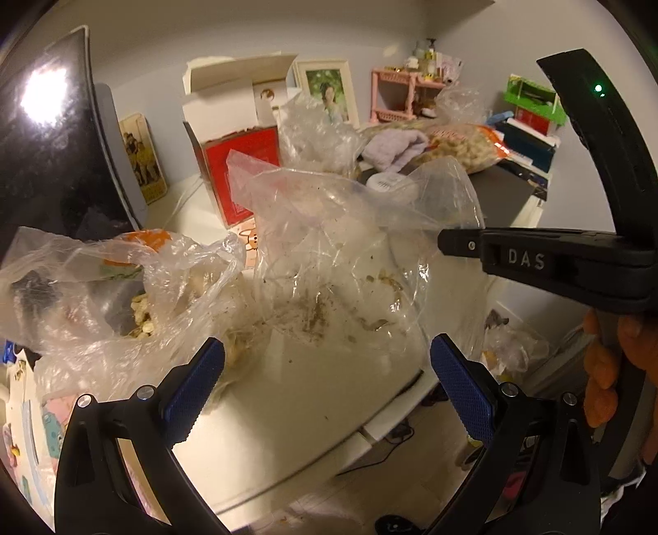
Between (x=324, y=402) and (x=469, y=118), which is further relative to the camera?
(x=469, y=118)

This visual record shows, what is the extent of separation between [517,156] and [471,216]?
72.0cm

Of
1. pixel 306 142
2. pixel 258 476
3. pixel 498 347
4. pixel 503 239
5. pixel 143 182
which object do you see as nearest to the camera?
pixel 503 239

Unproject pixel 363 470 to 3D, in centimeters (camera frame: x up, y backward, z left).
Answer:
(-71.6, -67.0, -13.0)

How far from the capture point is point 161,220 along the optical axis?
0.386 m

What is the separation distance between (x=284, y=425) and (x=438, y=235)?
0.185m

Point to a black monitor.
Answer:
(49, 165)

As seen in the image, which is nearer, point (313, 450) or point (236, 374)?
point (313, 450)

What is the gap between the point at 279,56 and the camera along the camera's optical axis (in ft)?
0.818

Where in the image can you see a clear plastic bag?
[329,268]

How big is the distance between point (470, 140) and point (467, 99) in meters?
0.418

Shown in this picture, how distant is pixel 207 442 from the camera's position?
151mm

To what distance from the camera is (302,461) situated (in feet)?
0.482

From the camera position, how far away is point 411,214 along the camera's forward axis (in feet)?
0.547

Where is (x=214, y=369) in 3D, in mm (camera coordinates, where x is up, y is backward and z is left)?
(-44, -94, 48)

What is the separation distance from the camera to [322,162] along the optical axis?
332 mm

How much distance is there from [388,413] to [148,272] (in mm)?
243

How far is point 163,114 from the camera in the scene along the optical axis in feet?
1.269

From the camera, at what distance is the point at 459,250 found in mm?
147

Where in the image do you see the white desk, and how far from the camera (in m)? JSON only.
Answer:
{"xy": [296, 412], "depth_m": 0.175}
